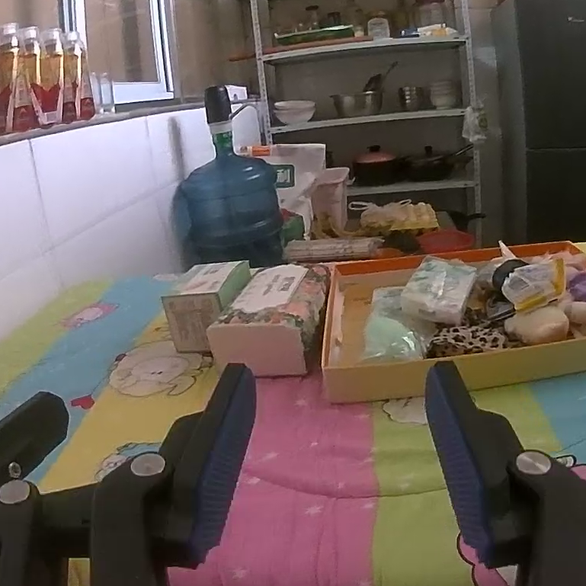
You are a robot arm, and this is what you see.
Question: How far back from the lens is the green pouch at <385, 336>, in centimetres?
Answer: 37.5 centimetres

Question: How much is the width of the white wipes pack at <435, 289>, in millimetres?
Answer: 58 millimetres

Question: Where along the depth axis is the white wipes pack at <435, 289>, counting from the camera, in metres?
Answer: 0.416 metres

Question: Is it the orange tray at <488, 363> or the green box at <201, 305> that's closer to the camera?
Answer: the orange tray

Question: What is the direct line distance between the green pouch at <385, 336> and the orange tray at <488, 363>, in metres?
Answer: 0.085 metres

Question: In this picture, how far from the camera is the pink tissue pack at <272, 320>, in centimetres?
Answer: 38.9 centimetres

